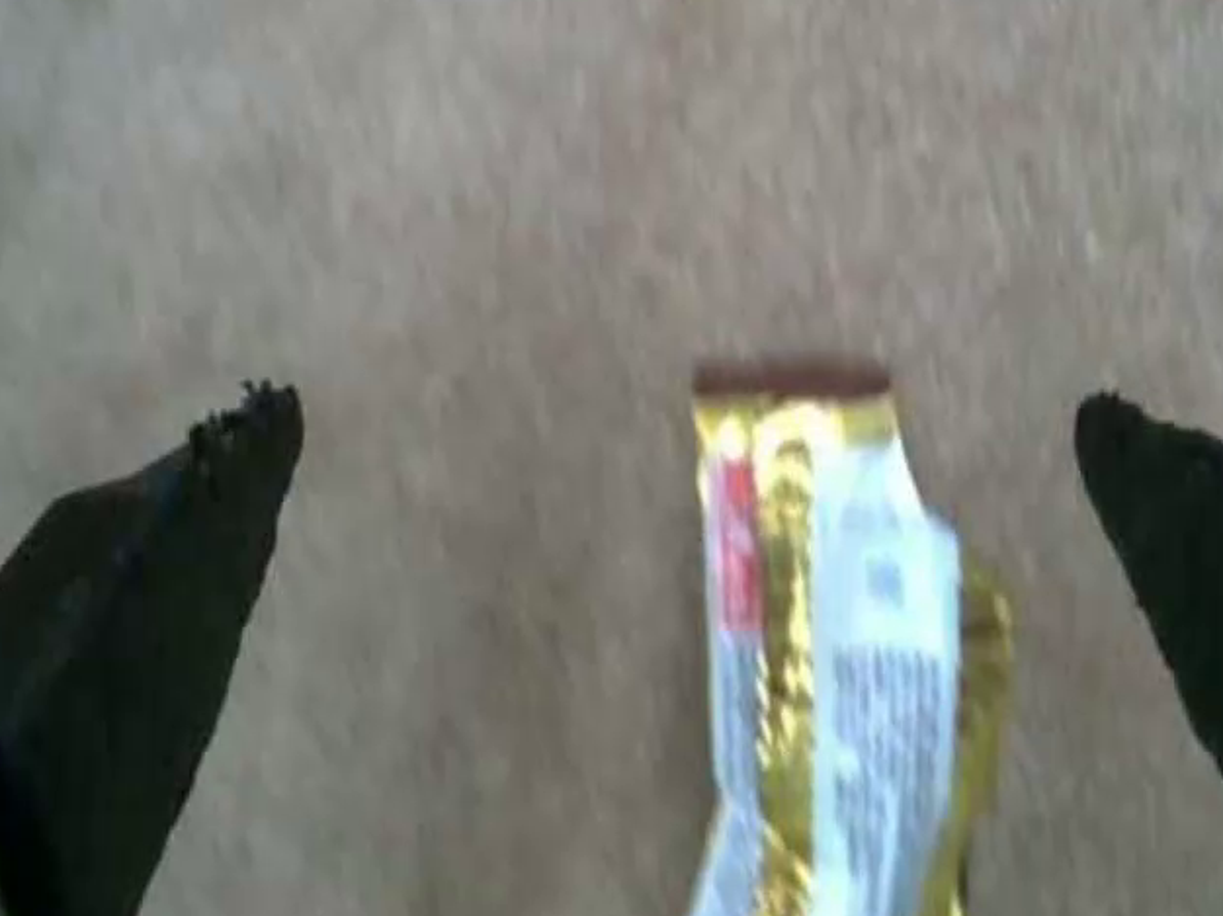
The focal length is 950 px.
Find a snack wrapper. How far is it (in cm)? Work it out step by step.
Location: (839, 698)
Endpoints: (709, 697), (996, 715)
Apparent span = sqrt((996 - 709)^2 + (715 - 697)^2) = 288 px
True span: about 7.3 cm
Distance = focal length * true span / apparent span = 950 * 7.3 / 288 = 24.1 cm
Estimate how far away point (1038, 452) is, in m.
0.261
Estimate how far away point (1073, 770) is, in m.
0.236
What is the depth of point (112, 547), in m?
0.087
